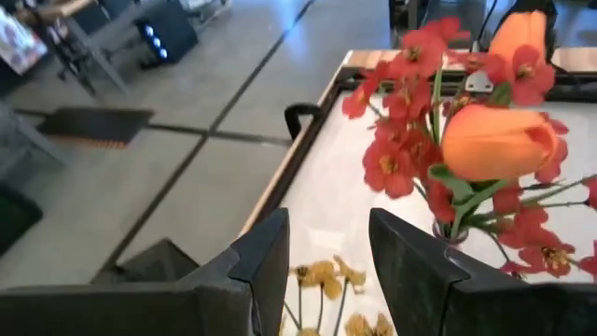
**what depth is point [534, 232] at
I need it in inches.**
Roughly 6.8 inches.

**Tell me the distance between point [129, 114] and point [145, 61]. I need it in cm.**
Roughly 81.6 centimetres.

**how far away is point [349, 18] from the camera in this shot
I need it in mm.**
Roughly 2742 millimetres.

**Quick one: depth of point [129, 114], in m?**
Roughly 2.580 metres.

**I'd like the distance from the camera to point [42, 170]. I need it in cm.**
Roughly 235.5 centimetres.

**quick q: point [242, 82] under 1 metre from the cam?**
No.

